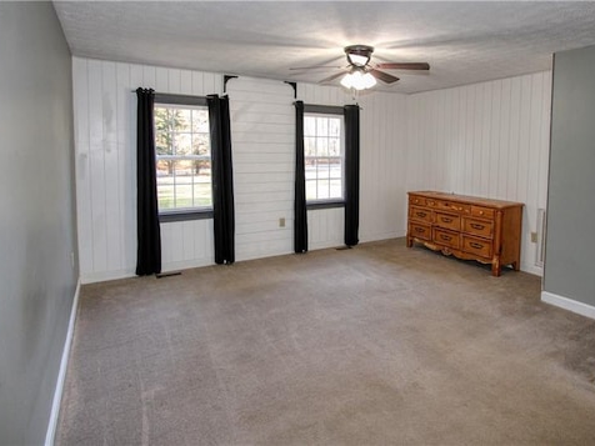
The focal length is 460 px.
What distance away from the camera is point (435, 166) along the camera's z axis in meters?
6.84

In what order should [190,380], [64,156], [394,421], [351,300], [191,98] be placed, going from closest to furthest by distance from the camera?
[394,421], [190,380], [64,156], [351,300], [191,98]

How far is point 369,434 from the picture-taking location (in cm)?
237

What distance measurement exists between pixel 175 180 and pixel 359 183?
266 cm

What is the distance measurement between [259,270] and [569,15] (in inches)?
156

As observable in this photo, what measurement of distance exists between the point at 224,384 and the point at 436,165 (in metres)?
4.99

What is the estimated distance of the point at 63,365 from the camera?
303 cm

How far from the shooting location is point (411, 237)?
6601mm

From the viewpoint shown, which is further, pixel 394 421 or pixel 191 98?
pixel 191 98

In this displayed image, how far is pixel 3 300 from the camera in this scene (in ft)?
4.93

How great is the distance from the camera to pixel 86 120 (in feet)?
16.5

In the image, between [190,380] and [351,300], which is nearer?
[190,380]

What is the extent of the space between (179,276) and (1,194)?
3.88m

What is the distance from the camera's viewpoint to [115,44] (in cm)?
424

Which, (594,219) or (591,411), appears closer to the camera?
(591,411)

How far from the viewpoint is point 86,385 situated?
2.96m

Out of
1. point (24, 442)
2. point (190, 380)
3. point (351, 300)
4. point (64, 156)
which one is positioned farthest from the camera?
point (351, 300)

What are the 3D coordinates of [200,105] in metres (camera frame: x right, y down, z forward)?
(-1.13, -1.38, 5.54)

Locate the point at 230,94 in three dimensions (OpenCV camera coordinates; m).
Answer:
(-0.81, -1.57, 5.71)

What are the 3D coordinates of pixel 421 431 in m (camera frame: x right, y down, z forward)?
(0.65, 1.09, 2.38)

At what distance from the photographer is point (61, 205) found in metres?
3.36

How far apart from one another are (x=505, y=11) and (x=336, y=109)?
141 inches

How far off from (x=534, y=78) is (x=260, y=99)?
327 centimetres
